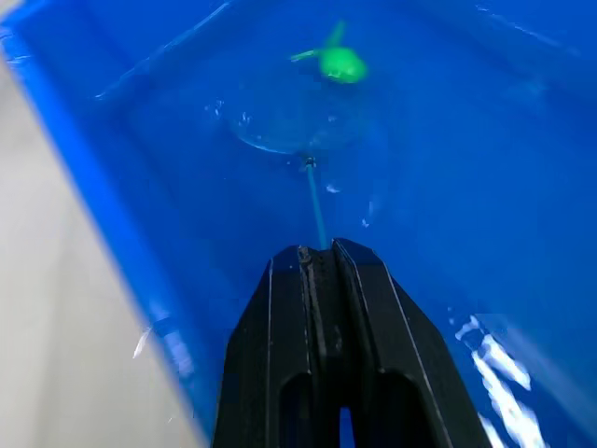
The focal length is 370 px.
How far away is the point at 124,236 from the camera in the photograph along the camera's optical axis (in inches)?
4.07

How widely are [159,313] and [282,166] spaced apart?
84 mm

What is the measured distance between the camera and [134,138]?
171 mm

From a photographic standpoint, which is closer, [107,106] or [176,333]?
[176,333]

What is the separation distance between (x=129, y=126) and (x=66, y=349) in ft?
0.370

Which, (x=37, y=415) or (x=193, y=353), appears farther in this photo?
(x=37, y=415)

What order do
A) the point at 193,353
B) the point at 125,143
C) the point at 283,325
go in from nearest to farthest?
the point at 283,325 → the point at 193,353 → the point at 125,143

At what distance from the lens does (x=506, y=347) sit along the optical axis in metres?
0.117

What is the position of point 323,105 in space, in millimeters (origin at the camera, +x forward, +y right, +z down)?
(164, 11, -52)

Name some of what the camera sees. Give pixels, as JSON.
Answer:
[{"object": "net", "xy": [297, 140]}]

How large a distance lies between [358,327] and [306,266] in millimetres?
18

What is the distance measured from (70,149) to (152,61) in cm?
8.3

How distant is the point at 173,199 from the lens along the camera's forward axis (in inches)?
6.07

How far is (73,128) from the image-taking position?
13.4 centimetres

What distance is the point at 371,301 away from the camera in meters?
0.064

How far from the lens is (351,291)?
6.8 centimetres

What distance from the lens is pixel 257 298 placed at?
0.217 feet

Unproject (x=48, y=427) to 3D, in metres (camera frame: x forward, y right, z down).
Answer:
(0.160, -0.111, 0.091)
